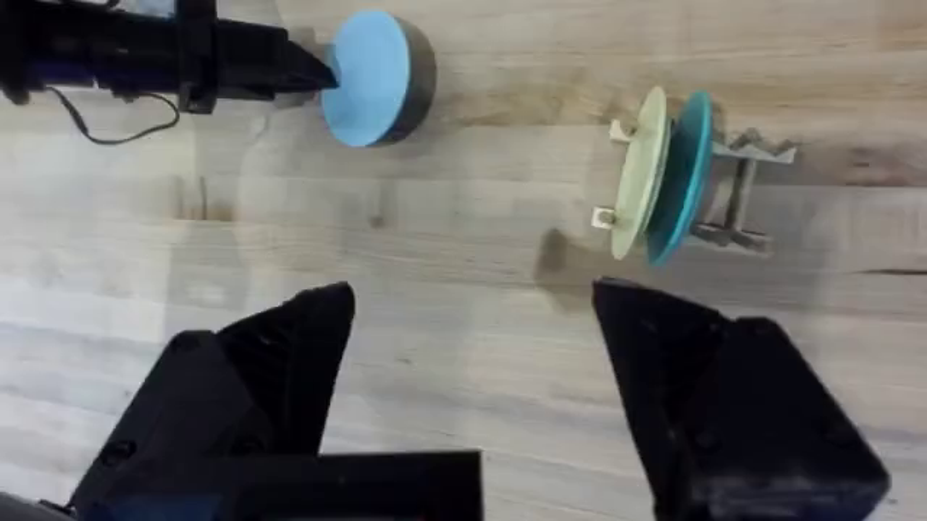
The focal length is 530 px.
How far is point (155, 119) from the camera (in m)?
0.559
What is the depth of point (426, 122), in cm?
46.3
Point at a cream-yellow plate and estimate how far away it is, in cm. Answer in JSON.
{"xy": [645, 159], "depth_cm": 32.0}
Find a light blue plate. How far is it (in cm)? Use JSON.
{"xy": [690, 142], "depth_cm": 30.7}
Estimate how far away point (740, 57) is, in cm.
38.4
